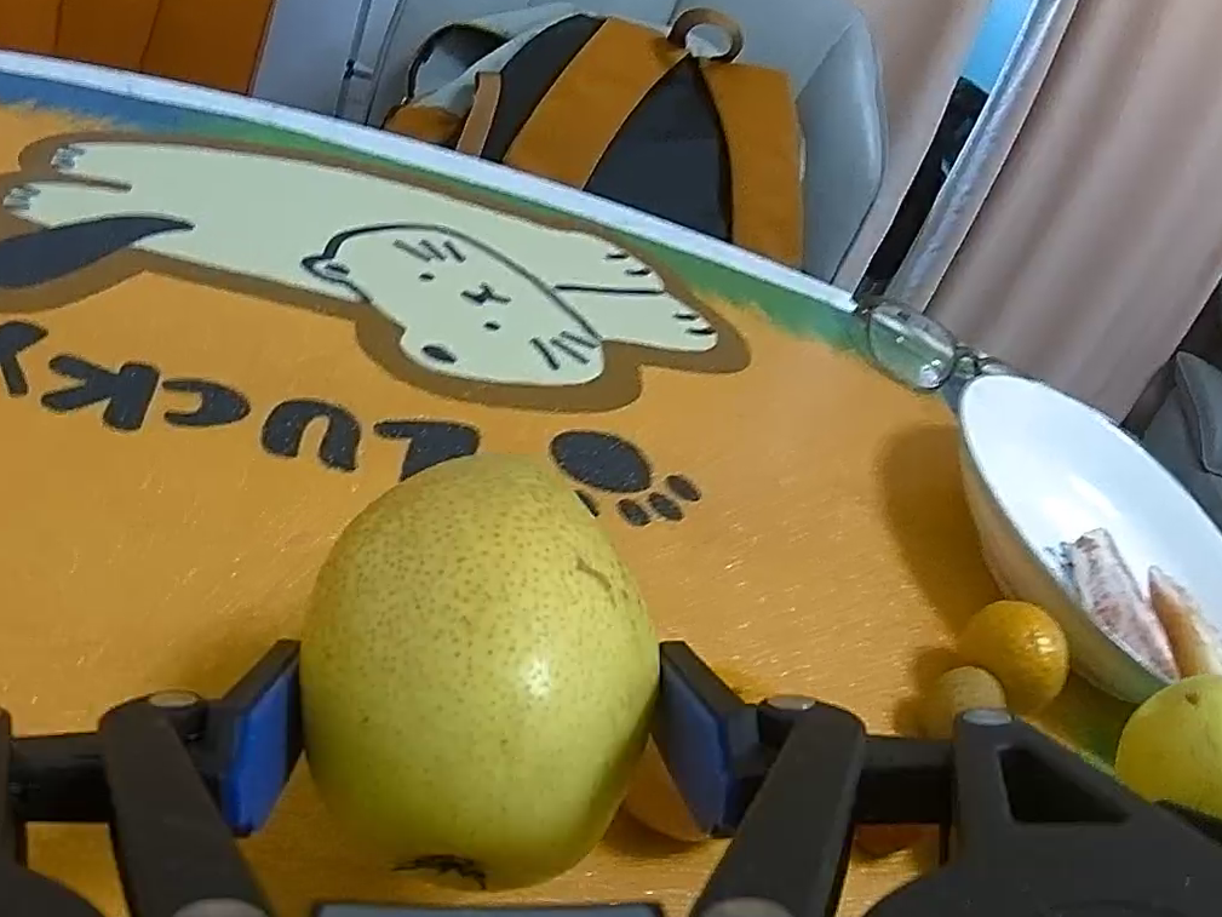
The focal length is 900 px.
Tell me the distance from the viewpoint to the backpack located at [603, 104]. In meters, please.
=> roughly 0.693 m
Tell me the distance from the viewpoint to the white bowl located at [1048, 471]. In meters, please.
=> roughly 0.379 m
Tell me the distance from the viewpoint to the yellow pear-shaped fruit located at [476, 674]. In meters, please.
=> roughly 0.115 m
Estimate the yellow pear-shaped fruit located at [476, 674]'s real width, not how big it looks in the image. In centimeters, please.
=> roughly 5.2 cm
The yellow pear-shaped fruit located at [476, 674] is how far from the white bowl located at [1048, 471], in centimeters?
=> roughly 38.3 cm
